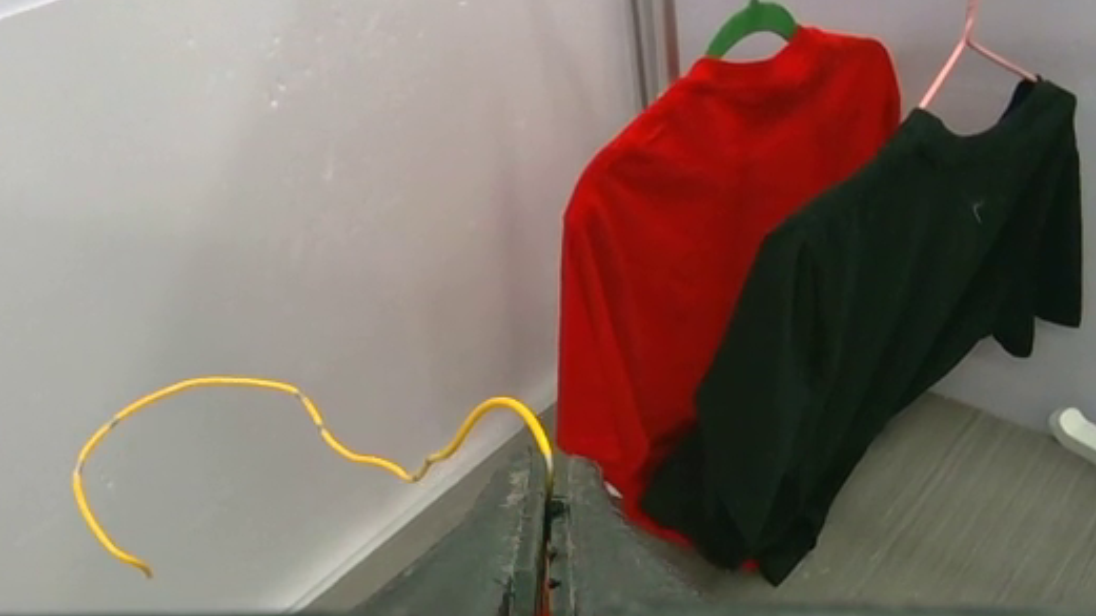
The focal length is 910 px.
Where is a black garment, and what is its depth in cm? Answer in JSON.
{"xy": [926, 255], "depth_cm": 71.8}
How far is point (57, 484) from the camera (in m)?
0.711
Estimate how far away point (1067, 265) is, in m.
0.842
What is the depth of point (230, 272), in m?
0.763
